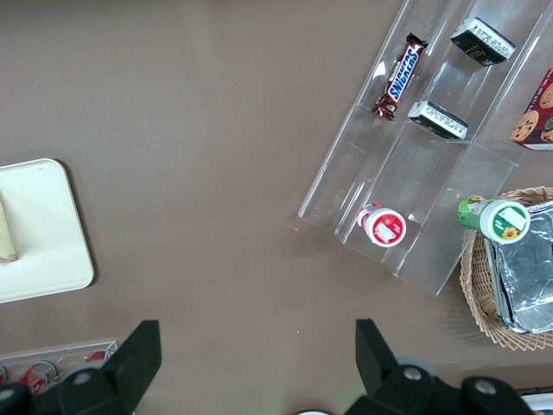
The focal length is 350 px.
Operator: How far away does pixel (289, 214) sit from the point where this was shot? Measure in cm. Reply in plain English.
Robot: Measured from the camera, pixel (289, 214) is 63.4 centimeters away.
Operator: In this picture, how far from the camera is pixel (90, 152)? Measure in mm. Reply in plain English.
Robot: The estimated depth of pixel (90, 152) from the camera is 612 millimeters.
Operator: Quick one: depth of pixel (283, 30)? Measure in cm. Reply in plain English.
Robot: Pixel (283, 30) is at a depth of 58.0 centimeters.
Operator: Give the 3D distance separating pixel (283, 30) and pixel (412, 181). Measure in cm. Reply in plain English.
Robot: Taking depth into account, pixel (283, 30) and pixel (412, 181) are 34.3 centimeters apart.
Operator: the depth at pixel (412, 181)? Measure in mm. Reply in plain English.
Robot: From the lens, pixel (412, 181) is about 615 millimeters away.
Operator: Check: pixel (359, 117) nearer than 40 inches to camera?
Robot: yes
